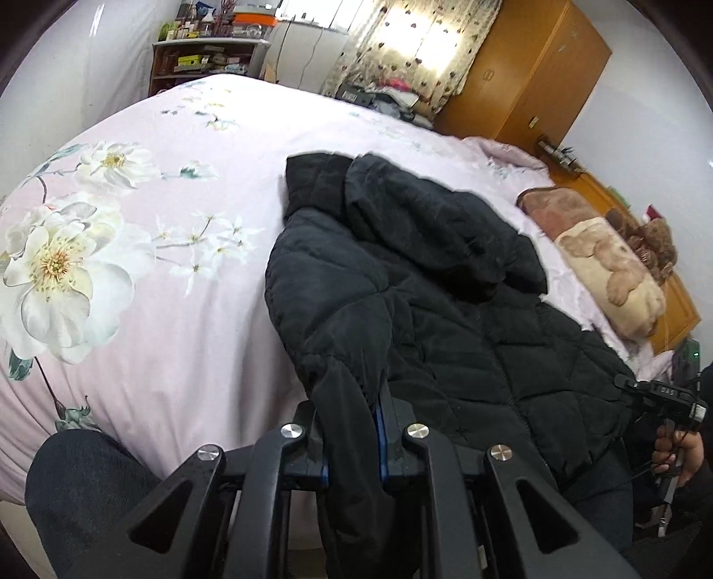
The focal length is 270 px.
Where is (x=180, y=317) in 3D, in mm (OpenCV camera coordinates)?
(-139, 10, 191)

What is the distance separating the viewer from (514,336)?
0.290m

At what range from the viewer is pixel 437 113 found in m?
1.752

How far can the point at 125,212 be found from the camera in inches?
8.60

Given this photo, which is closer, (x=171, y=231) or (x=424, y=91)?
(x=171, y=231)

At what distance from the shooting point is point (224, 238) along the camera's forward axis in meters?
0.265

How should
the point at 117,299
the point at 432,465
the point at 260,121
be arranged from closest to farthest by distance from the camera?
the point at 432,465
the point at 117,299
the point at 260,121

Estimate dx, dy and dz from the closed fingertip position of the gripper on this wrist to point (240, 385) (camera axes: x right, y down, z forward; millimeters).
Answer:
(-81, 24, 53)

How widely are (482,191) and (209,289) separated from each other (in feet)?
2.951

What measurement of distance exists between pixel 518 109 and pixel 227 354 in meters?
1.835

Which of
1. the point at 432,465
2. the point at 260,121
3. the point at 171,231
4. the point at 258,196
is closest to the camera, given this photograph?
the point at 432,465

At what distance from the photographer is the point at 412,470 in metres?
0.066

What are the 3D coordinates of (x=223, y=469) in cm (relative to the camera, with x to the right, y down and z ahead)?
(-3.6, 4.6, 6.1)

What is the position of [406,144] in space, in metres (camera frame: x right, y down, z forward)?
(0.192, -0.563, 0.824)

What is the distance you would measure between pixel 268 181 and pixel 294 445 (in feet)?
1.260

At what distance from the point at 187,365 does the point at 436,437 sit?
0.177 m

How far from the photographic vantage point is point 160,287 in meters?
0.197

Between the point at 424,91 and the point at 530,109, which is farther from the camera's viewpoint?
the point at 424,91

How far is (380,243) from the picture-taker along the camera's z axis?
29.8cm

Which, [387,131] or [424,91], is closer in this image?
[387,131]

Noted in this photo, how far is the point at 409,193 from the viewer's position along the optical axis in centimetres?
31.0

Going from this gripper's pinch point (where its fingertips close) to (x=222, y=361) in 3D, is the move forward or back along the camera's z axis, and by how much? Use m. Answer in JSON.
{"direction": "forward", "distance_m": 0.056}

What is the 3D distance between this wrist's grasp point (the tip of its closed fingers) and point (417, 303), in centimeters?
14.2

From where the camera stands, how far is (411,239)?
0.965ft

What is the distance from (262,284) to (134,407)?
0.158 m

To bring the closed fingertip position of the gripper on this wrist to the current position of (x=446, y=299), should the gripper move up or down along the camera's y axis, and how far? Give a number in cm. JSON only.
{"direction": "up", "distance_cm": 4.0}

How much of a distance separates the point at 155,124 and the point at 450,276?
1.890 feet
